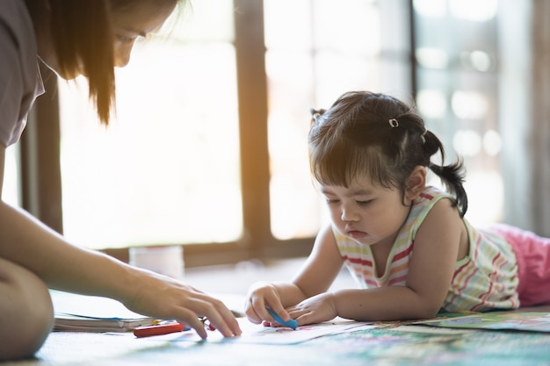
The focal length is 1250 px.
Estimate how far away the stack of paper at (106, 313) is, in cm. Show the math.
Endpoints: (54, 318), (162, 321)
Actual size ~ 12.0 cm
Size in the image = sqrt((162 - 54)**2 + (321 - 318)**2) = 108 px
Distance from the camera = focal length * actual size / size in the image = 1250 * 12.0 / 108 = 138.9 cm
